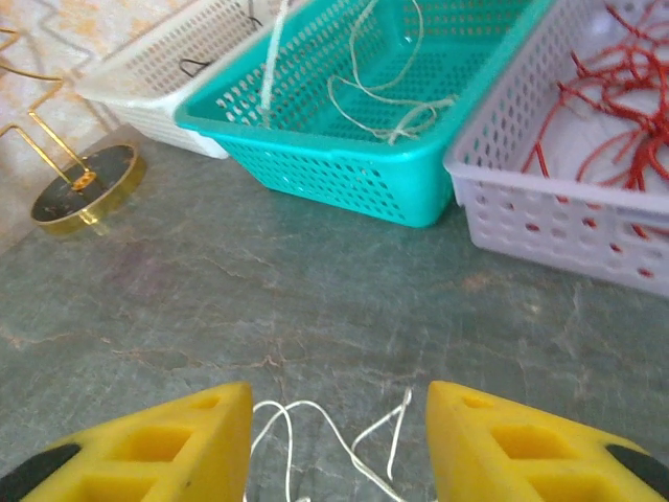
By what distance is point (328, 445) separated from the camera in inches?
9.28

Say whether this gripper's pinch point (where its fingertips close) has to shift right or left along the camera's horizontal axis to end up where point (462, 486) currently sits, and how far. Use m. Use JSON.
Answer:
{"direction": "right", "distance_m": 0.021}

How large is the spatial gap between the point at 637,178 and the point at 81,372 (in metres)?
0.448

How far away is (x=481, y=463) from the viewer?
2.40 inches

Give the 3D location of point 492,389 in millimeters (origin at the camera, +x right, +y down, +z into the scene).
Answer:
(86, 79, 227)

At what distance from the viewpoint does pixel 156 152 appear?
1.856 ft

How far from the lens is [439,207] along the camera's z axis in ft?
0.991

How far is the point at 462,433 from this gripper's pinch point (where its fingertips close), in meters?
0.032

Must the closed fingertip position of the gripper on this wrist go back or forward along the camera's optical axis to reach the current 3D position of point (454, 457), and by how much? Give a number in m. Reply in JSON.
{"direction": "back", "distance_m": 0.020}

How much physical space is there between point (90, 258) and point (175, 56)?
33.9 cm

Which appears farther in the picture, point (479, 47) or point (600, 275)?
point (479, 47)

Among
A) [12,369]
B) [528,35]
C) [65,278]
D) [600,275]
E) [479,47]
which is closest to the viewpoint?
[600,275]

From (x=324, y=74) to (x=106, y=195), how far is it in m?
0.297

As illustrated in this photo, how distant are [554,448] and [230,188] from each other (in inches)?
16.52

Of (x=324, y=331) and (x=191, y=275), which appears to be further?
(x=191, y=275)

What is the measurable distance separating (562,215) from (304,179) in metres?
0.196

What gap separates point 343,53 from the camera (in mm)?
476

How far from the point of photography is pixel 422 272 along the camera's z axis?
0.294 meters

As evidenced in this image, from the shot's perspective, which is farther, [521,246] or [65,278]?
[65,278]

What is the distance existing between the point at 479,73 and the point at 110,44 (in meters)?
0.601

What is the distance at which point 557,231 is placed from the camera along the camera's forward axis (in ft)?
0.755

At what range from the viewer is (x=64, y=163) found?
2.008 ft

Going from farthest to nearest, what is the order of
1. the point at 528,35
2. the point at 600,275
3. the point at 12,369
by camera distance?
the point at 12,369
the point at 528,35
the point at 600,275

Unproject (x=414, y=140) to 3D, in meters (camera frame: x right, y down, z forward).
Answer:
(0.041, -0.058, 0.221)

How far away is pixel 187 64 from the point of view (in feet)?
2.033

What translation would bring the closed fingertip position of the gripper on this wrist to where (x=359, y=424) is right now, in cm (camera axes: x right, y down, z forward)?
(1.2, 6.8, 14.5)

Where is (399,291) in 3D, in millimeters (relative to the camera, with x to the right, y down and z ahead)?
(43, 31, 290)
